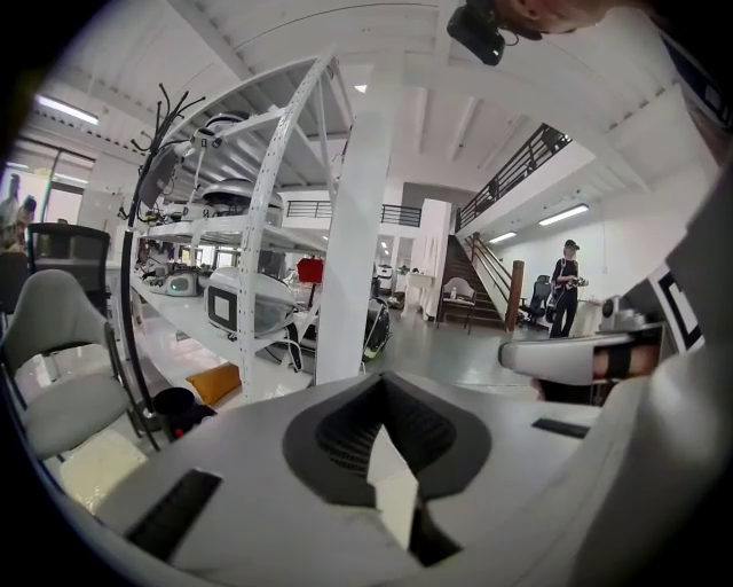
The spot at pixel (513,175) is how far from the camera (metres)? About 2.86m.
Can the camera see the shelving rack right now? (yes/no) Yes.
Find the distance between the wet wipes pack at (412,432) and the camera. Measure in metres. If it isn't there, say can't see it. can't see it
Estimate the camera's range to the spot at pixel (469,186). Measure in metres. About 5.68m.
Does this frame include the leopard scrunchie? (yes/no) No.
